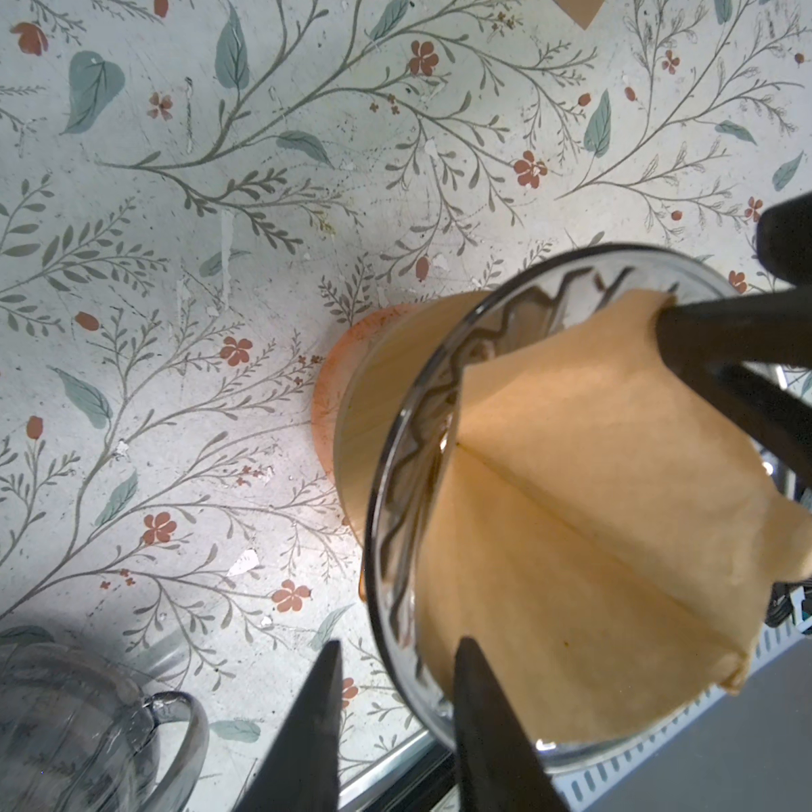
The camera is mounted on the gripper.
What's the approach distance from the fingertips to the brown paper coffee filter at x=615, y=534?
approximately 0.043 m
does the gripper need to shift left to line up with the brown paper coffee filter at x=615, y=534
nope
